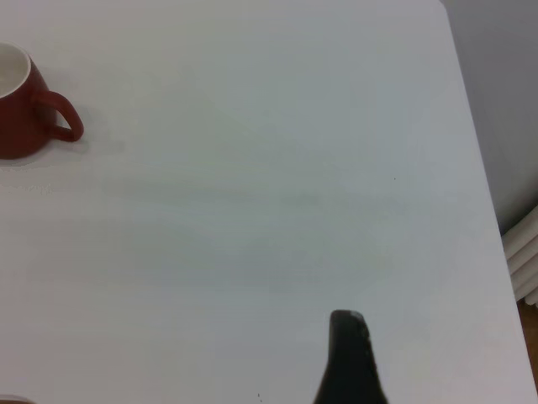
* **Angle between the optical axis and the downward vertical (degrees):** 30
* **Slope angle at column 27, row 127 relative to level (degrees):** 89
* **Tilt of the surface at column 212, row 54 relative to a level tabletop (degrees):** 0
